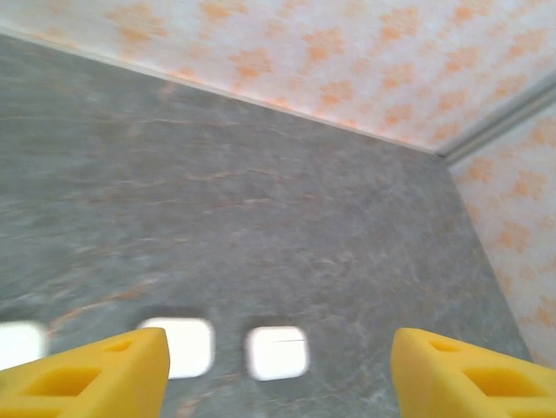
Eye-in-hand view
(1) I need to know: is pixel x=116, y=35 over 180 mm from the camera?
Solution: Yes
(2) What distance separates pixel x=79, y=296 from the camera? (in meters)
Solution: I'd say 0.275 m.
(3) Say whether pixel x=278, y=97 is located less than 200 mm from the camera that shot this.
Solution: No
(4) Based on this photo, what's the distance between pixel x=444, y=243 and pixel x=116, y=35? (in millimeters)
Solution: Estimated: 540 mm.
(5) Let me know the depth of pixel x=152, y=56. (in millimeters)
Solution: 422 mm or so.
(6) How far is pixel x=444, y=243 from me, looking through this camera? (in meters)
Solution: Looks like 0.585 m.
